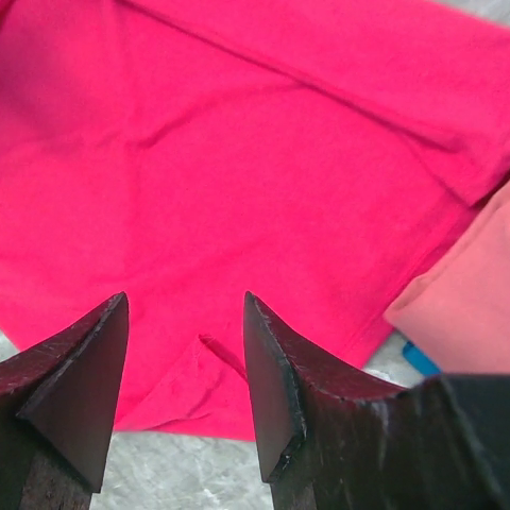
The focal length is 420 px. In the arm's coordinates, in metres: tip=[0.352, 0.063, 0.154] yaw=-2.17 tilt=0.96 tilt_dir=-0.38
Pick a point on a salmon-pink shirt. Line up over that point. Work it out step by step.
Salmon-pink shirt: at (477, 298)
Spot straight below the gripper: (253, 290)
Error right in the picture ≈ 0.116 m
Error up in the picture ≈ 0.000 m
Picture right, in the arm's axes = (cos(yaw), sin(yaw)) = (cos(-2.17), sin(-2.17)) = (-0.564, -0.826)
Picture up, in the arm's axes = (-sin(yaw), cos(yaw)) = (0.826, -0.564)
Move = error right × picture right + error up × picture up = 0.116 × (-0.564, -0.826) + 0.000 × (0.826, -0.564) = (-0.065, -0.096) m
Goal = tip + move = (0.352, 0.063) + (-0.065, -0.096) = (0.287, -0.033) m
Distance to move = √((-0.065)² + (-0.096)²) = 0.116 m
Lined up to begin with (within 0.02 m)? 0.116 ≥ 0.02, so no
